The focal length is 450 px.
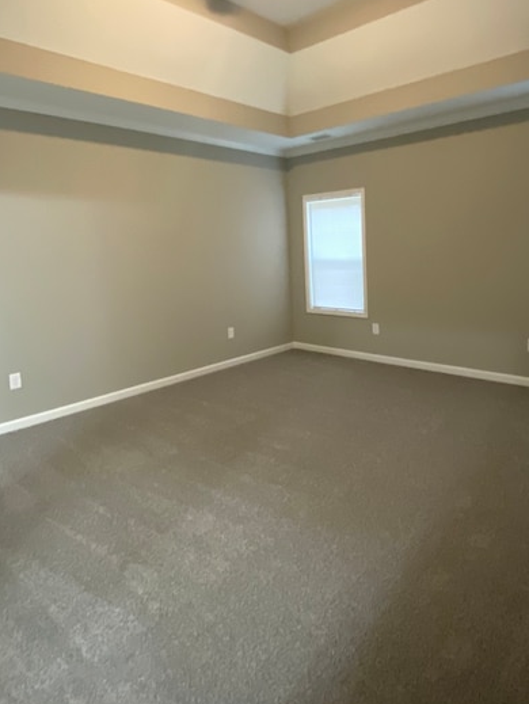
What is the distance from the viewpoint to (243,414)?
158 inches

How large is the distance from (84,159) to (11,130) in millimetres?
596

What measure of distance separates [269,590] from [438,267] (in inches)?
140

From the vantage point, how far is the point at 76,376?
436cm

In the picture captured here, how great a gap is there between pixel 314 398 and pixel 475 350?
1.72 m

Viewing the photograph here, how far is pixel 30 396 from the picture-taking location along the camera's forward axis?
4134mm

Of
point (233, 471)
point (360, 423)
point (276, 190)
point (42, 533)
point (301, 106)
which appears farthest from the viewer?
point (276, 190)

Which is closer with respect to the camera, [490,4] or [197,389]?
[490,4]

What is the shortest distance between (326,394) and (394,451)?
4.20 ft

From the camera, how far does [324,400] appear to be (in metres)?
4.18

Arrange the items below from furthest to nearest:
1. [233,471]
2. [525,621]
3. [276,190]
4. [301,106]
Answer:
1. [276,190]
2. [301,106]
3. [233,471]
4. [525,621]

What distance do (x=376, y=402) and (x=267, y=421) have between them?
987mm

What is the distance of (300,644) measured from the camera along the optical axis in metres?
1.80

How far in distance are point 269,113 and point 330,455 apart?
3.48 meters

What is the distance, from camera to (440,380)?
451 centimetres

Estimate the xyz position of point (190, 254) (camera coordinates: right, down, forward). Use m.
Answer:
(-0.79, -1.11, 4.95)

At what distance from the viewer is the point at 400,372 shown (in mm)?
4861

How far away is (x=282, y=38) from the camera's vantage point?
388 centimetres

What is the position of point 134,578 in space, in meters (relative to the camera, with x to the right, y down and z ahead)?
(-0.55, 0.95, 2.21)

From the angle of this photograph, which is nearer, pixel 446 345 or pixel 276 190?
pixel 446 345

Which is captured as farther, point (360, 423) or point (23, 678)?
point (360, 423)

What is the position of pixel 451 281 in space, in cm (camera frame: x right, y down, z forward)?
(193, -75, 446)

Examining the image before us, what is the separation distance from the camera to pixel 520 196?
3815mm
